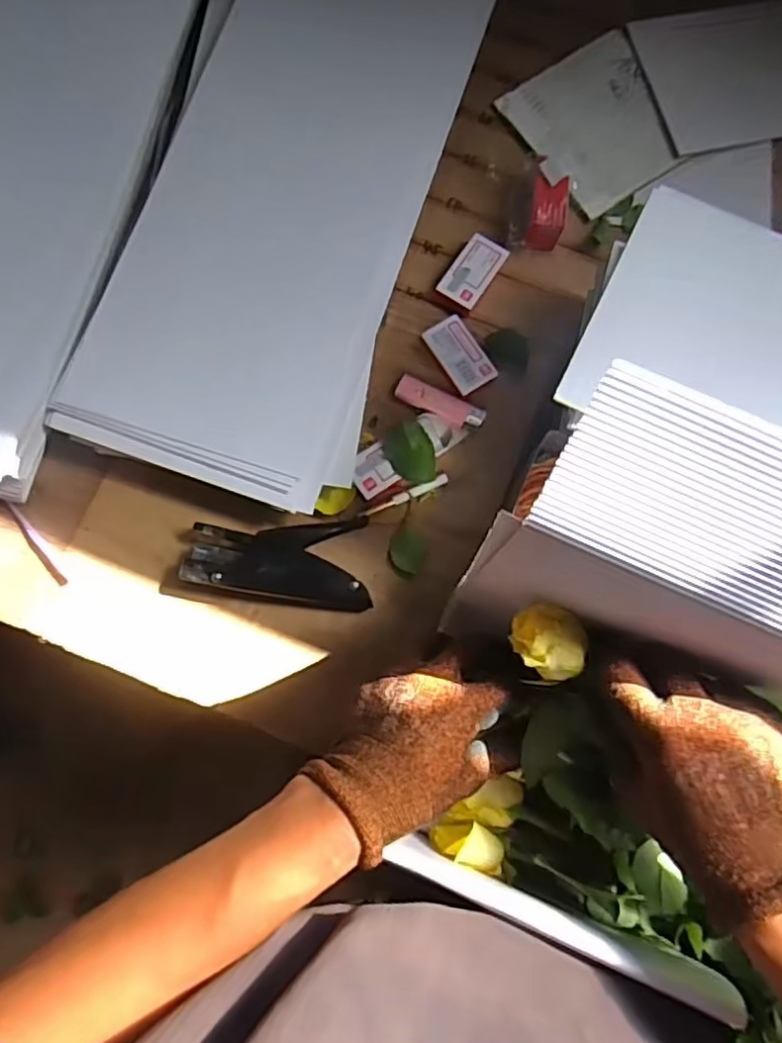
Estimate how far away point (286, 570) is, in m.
0.53
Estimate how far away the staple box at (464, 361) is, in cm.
57.3
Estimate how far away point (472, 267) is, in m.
0.59
